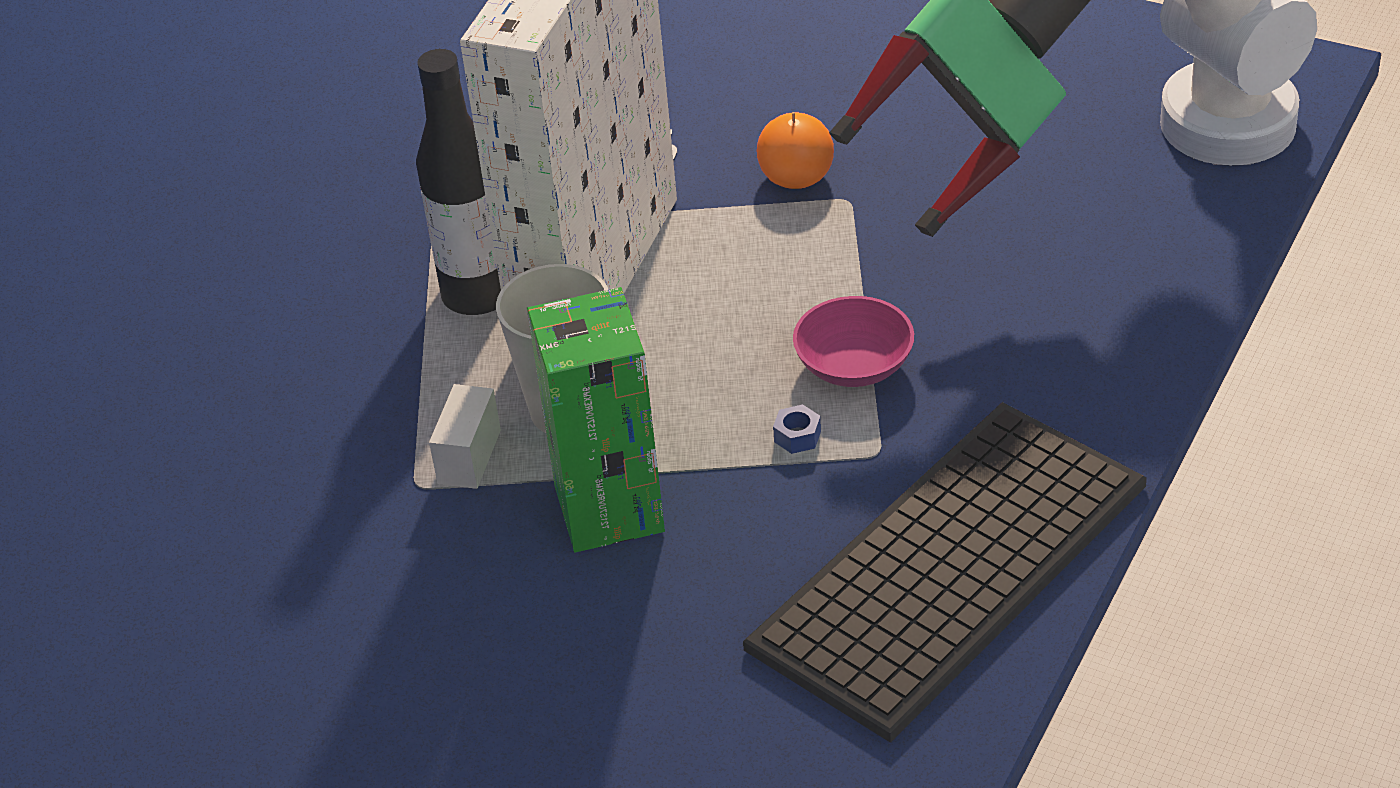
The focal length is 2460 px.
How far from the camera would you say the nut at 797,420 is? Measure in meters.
1.9 meters

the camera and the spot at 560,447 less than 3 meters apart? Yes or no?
Yes

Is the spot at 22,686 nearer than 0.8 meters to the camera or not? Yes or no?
No

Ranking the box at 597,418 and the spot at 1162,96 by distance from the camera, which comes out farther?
The spot at 1162,96

